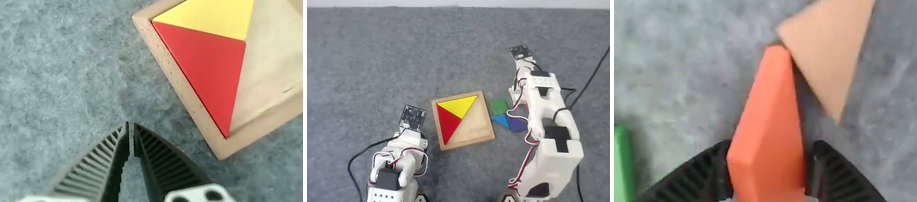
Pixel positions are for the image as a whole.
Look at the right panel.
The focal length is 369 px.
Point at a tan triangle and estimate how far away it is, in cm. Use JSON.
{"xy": [831, 47], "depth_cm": 10.3}
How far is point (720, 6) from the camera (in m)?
0.107
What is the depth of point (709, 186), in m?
0.099
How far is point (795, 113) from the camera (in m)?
0.110
